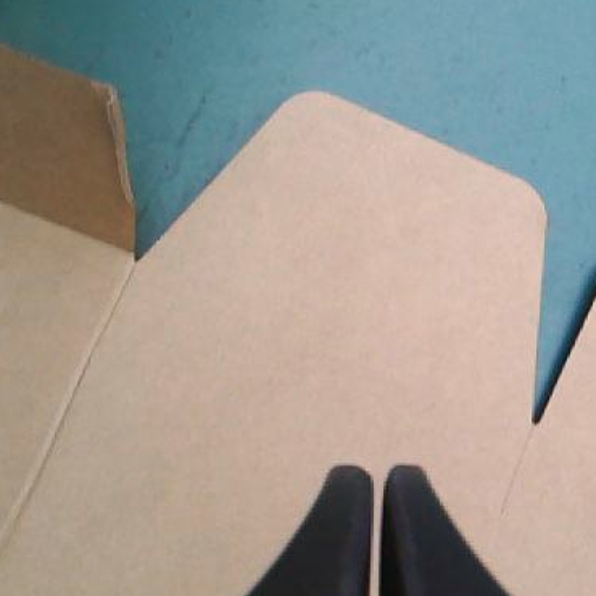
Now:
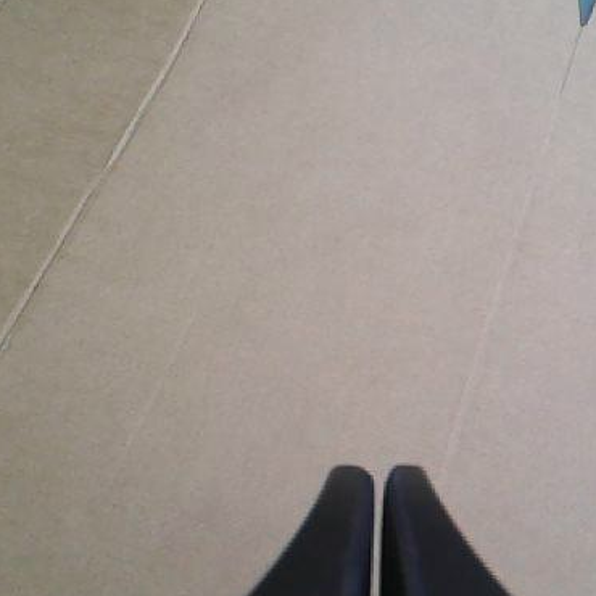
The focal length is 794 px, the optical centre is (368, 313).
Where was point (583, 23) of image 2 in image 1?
[536, 419]
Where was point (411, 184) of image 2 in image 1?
out of view
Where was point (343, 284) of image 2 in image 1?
out of view
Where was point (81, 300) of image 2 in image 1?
out of view
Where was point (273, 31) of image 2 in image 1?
[176, 420]
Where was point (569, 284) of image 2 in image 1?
out of view
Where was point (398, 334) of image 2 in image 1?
out of view
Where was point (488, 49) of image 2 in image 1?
[428, 451]
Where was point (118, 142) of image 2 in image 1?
out of view
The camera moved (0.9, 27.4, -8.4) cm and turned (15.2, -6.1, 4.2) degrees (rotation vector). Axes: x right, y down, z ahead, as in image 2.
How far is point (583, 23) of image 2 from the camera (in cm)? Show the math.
In image 1: (536, 419)
Lens distortion: small
With the camera's turn undone = (536, 419) rotated by (-15.2, 6.1, -4.2) degrees = (660, 636)
Shift in y = 636 - 23 = 613 px
Pixels from centre = 636 - 313 = 323 px
Depth = (focal length * move down - pixels from centre * move ahead) / shift = (794 * 27.4 - 323 * (-8.4)) / 613 = (21755.6 - (-2713.2)) / 613 = 24468.8 / 613 = 39.9 cm
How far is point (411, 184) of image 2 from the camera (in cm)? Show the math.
In image 1: out of view, so can't triangulate
Depth by eye ≈ 36.2 cm
